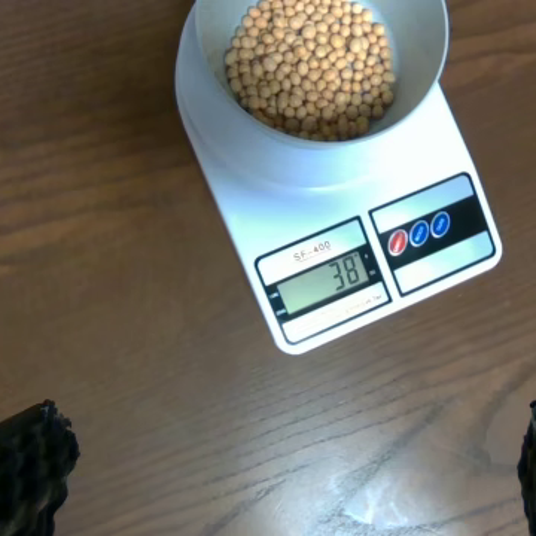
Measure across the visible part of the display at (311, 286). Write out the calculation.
Physical size ≈ 5.1 cm
Edges: (283, 299), (363, 265)
Size in pixels = √((363 - 283)² + (299 - 265)²) = 87 px
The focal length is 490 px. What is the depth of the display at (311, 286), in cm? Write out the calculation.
Depth = focal length × physical size / size in pixels = 490 × 5.1 / 87 = 28.7 cm
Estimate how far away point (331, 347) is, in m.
0.300
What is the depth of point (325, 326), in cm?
28.5
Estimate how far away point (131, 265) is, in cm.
29.0
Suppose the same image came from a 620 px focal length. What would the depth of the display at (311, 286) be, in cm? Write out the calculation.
Depth = focal length × physical size / size in pixels = 620 × 5.1 / 87 = 36.3 cm
